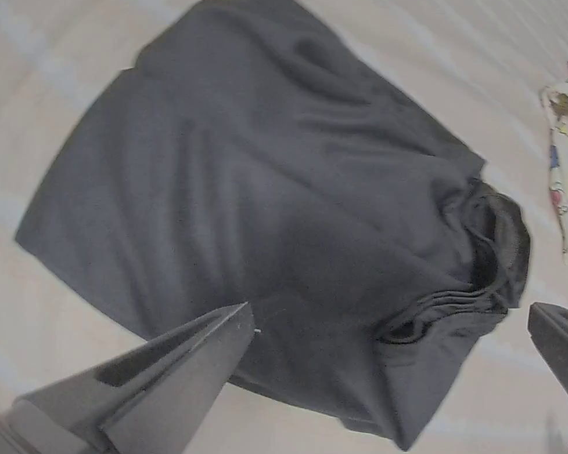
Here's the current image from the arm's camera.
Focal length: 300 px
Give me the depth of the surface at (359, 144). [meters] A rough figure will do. 0.19
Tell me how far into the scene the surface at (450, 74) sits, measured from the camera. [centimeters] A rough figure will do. 23
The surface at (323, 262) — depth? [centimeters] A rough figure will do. 18
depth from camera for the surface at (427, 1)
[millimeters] 231
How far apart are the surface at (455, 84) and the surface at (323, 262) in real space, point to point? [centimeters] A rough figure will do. 21
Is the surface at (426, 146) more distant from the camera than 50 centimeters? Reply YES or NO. NO
